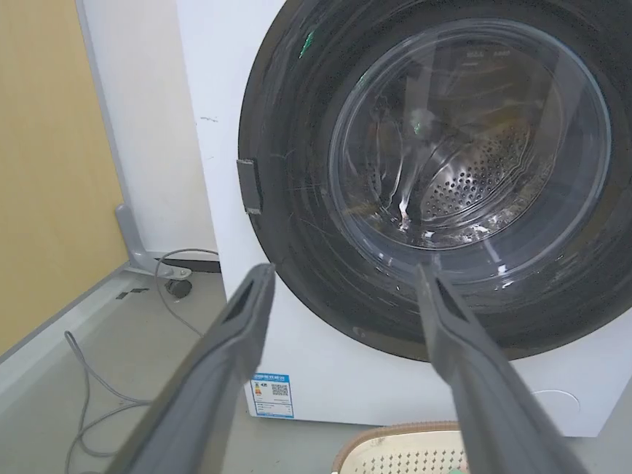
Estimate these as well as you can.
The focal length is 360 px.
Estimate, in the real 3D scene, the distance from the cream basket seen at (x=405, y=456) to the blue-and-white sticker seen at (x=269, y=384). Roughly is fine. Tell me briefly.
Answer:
Looks like 243 mm.
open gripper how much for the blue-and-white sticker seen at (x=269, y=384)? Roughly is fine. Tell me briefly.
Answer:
Somewhere near 67 mm.
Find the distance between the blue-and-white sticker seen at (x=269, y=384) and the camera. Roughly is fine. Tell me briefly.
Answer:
Roughly 594 mm.
